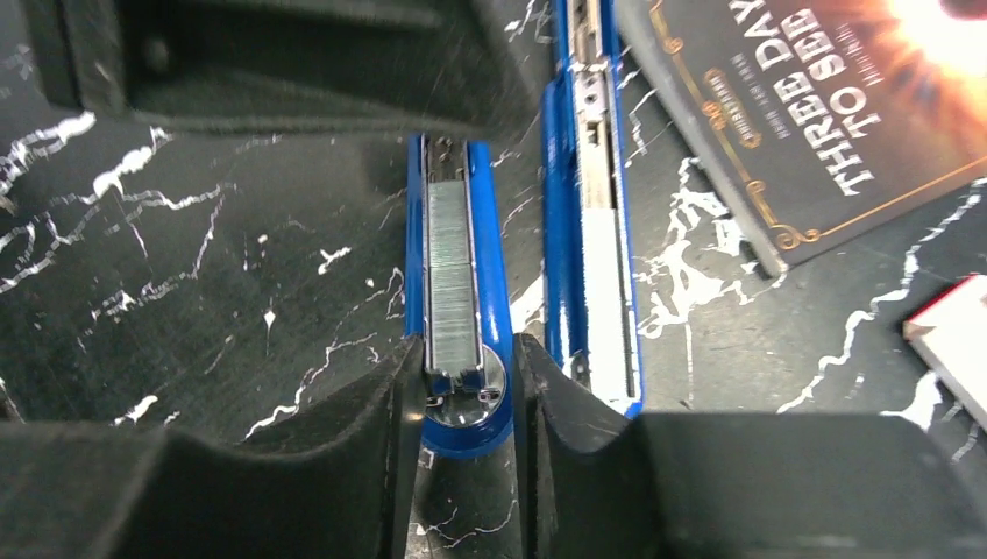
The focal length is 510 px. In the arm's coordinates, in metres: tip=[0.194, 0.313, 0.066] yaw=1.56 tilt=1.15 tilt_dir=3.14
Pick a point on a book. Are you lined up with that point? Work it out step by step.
Book: at (824, 93)
Spot straight below the gripper: (467, 344)
Offset right in the image ≈ 0.155 m
Offset up in the image ≈ 0.116 m
Image right, in the arm's axes = (cos(yaw), sin(yaw)) = (cos(1.56), sin(1.56)) = (0.011, 1.000)
Image up, in the arm's axes = (-sin(yaw), cos(yaw)) = (-1.000, 0.011)
Move = offset right · image right + offset up · image up = 0.155 · (0.011, 1.000) + 0.116 · (-1.000, 0.011) = (-0.114, 0.156) m
Goal = tip + move = (0.194, 0.313) + (-0.114, 0.156) = (0.080, 0.469) m
Distance to move = √((-0.114)² + 0.156²) = 0.193 m
Lined up (within 0.02 m)? 0.193 ≥ 0.02, so no
